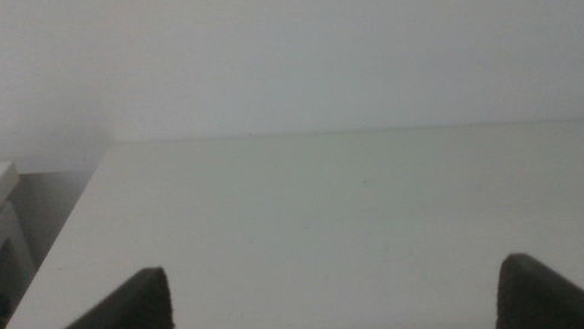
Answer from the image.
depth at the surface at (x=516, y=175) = 0.561 m
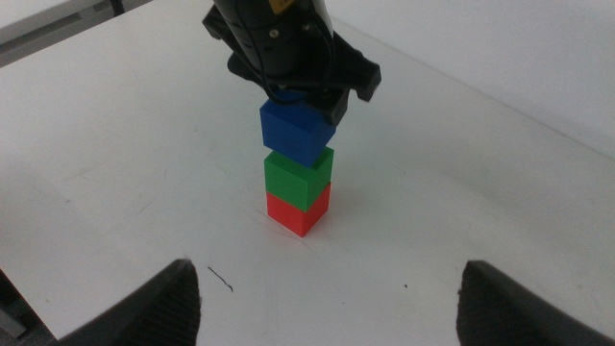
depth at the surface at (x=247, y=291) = 0.433 m
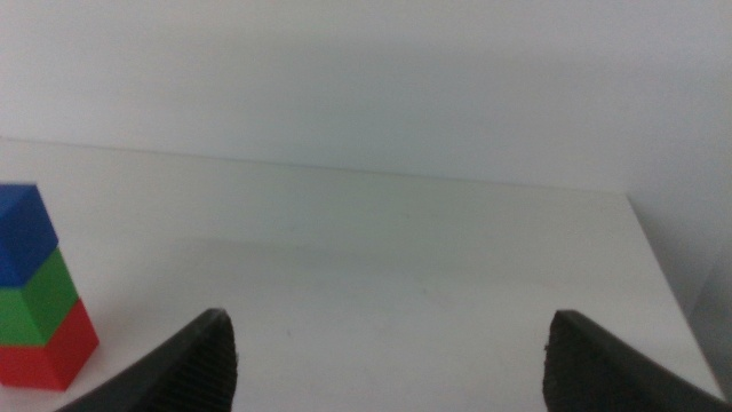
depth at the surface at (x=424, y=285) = 0.493 m
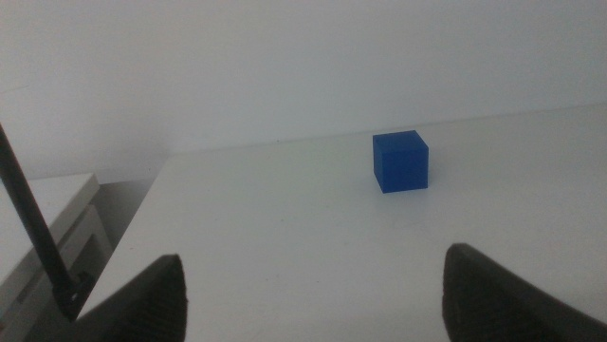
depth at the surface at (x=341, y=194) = 0.504 m
